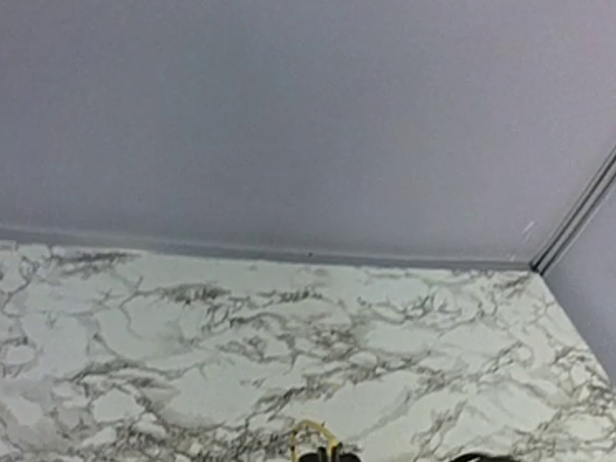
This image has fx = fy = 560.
Prompt: Please tell me whether the point at [519, 227] or the point at [78, 461] is farther from the camera.
[A] the point at [78, 461]
[B] the point at [519, 227]
Response: B

Prompt: Along the viewing direction, how far away is the point at [608, 452]?
[A] 0.386 meters
[B] 0.760 meters
Response: B

Prompt: I'd like the distance from the camera to the point at [457, 302].
[A] 0.929 meters
[B] 0.278 meters
[C] 1.699 meters
[D] 0.508 meters
Response: A

Prompt: Based on this photo, what's the distance between the point at [608, 452] and the point at [457, 302]?
[A] 0.242 meters
[B] 0.160 meters
[C] 0.366 meters
Response: C

Prompt: Now find how far the point at [83, 178] is from the point at [78, 461].
[A] 0.550 meters
[B] 0.231 meters
[C] 0.849 meters
[D] 0.357 meters
Response: D

Prompt: How far away does the point at [302, 4] sit from the point where this was shot?
[A] 0.425 meters
[B] 0.295 meters
[C] 0.612 meters
Response: C

